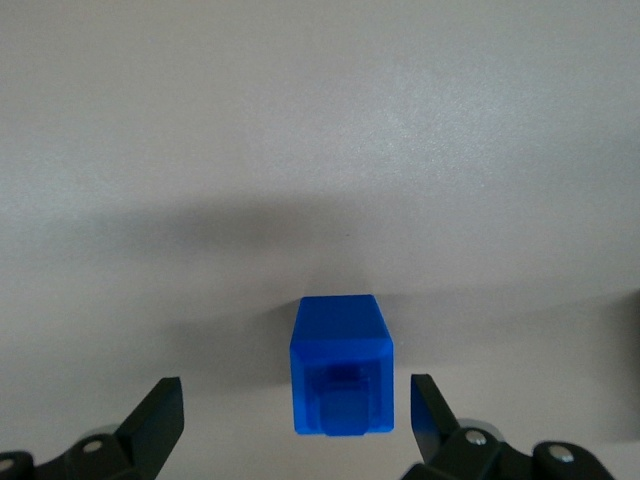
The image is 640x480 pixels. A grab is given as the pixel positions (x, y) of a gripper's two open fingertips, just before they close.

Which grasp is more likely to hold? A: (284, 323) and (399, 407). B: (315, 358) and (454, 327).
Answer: A

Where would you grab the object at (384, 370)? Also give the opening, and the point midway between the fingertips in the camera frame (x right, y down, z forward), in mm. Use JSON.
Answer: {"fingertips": [[271, 371], [408, 367]], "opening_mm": 68, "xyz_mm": [8, 64, 191]}

